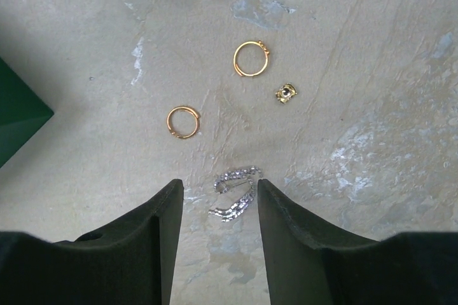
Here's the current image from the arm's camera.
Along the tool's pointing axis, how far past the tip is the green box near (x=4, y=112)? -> Around 1.4 in
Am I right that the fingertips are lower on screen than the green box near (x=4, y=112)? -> Yes
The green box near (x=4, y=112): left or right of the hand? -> Left
